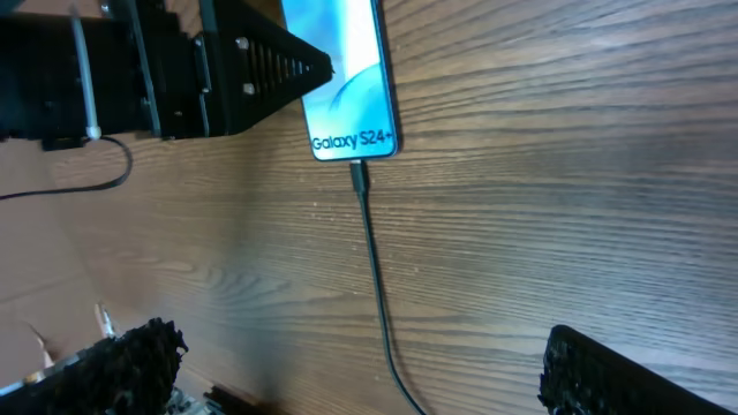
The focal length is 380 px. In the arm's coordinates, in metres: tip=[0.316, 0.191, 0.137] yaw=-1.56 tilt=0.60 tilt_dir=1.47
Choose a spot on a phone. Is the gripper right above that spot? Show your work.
Phone: pixel (339, 24)
Where the gripper would land: (515, 192)
Error right in the picture ≈ -0.113 m
Error up in the picture ≈ 0.089 m
Picture right, in the arm's axes = (cos(yaw), sin(yaw)) = (cos(-1.56), sin(-1.56)) = (0.011, -1.000)
Picture up, in the arm's axes = (-sin(yaw), cos(yaw)) = (1.000, 0.011)
Move = error right * picture right + error up * picture up = -0.113 * (0.011, -1.000) + 0.089 * (1.000, 0.011) = (0.088, 0.114) m
Target = tip + move = (0.316, 0.191) + (0.088, 0.114) = (0.404, 0.305) m
Length of the move = sqrt(0.088^2 + 0.114^2) = 0.144 m
Lined up (within 0.02 m)? 0.144 >= 0.02, so no
